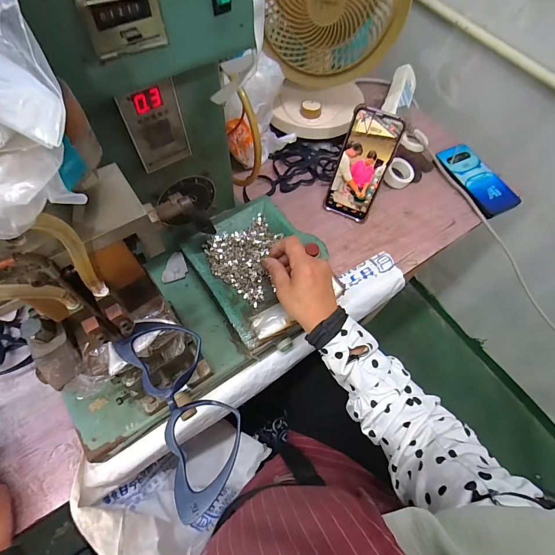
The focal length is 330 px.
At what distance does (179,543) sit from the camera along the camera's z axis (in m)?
0.414

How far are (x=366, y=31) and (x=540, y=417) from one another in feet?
4.231

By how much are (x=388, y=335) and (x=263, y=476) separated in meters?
0.936

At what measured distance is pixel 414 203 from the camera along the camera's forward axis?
59.3 centimetres

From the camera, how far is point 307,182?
23.62 inches

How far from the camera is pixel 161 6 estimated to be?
0.642ft

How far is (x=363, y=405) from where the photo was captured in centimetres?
36.6

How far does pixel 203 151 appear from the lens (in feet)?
1.220

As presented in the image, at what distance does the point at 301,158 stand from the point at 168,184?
311 millimetres

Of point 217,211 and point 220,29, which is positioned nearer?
point 220,29

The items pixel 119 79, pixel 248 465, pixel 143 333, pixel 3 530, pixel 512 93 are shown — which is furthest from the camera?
pixel 512 93

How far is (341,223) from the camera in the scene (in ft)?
1.868

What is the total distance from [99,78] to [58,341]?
0.666 feet

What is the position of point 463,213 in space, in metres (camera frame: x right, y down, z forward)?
(0.331, -0.114, 0.583)

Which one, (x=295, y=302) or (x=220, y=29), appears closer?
(x=220, y=29)

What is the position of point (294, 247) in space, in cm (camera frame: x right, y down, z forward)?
(2.0, -3.5, 37.7)

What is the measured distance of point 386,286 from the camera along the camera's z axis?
20.43 inches

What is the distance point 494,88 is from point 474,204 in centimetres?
36.1

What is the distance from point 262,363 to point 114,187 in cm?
30.6

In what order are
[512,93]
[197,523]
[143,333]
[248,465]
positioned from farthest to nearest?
[512,93] → [248,465] → [197,523] → [143,333]

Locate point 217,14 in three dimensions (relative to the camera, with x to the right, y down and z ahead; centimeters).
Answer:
(-4.0, -17.6, 22.0)

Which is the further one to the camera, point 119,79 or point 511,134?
point 511,134

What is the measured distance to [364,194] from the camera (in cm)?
53.6
